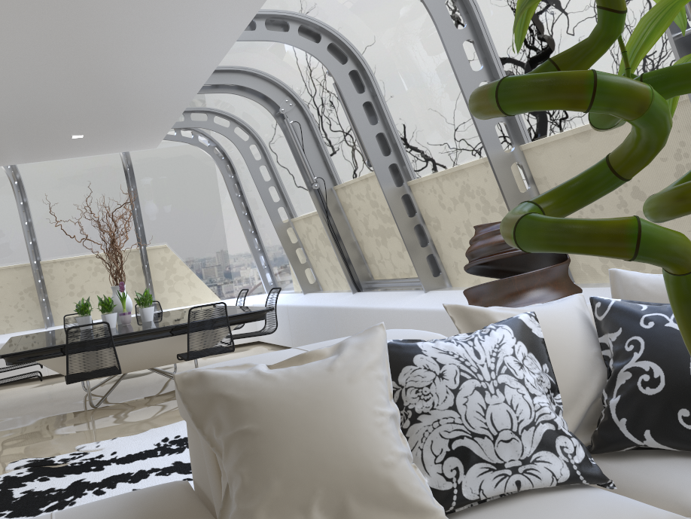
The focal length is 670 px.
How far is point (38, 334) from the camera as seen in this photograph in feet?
26.1

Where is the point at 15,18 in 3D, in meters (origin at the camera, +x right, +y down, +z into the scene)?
(-2.03, -1.48, 4.06)

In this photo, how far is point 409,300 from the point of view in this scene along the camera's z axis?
608 cm

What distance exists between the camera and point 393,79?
564 centimetres

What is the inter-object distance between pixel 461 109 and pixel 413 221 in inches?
50.5

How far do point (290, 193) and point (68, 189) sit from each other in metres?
3.52

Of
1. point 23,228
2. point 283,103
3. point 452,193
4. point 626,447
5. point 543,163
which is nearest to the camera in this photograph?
point 626,447

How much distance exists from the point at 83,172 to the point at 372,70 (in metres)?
5.57

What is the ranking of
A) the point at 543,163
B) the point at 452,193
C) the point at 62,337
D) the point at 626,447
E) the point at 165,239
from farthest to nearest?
the point at 165,239 → the point at 62,337 → the point at 452,193 → the point at 543,163 → the point at 626,447

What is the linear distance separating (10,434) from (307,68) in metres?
4.39

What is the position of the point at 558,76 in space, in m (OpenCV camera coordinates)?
(0.11, -0.09, 0.34)

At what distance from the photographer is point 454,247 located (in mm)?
5814

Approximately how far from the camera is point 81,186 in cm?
972

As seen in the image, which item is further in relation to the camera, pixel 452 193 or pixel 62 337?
pixel 62 337

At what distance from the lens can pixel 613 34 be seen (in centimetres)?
40

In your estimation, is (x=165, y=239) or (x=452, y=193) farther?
(x=165, y=239)

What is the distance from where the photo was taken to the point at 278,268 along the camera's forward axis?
33.8 feet

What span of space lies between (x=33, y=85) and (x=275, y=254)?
518 cm

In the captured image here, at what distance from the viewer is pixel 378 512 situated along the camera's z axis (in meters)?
1.58

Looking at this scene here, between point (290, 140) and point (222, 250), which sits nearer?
point (290, 140)

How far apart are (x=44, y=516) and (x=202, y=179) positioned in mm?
8302

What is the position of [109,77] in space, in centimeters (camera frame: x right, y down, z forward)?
(-195, -150, 547)

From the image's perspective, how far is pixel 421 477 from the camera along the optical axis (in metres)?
1.69
